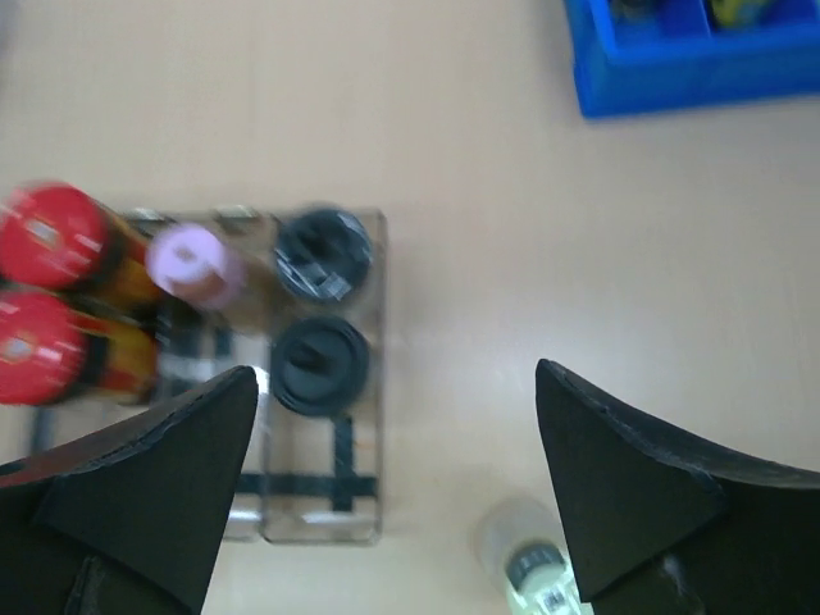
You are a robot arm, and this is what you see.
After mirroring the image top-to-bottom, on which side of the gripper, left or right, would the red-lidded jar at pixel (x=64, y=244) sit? left
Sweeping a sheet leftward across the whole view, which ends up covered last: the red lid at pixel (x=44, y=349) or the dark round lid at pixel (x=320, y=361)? the red lid
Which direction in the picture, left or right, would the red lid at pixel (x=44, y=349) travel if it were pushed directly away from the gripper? left
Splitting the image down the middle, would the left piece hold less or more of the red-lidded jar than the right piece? more
